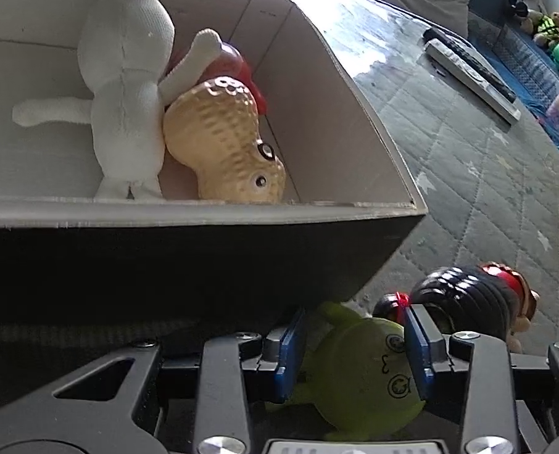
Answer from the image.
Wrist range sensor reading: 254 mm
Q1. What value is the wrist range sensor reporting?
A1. 254 mm

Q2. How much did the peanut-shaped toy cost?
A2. The photo can't tell me its price.

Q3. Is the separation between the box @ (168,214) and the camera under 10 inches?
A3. Yes.

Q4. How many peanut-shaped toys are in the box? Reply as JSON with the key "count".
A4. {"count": 1}

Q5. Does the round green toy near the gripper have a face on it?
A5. Yes, it does.

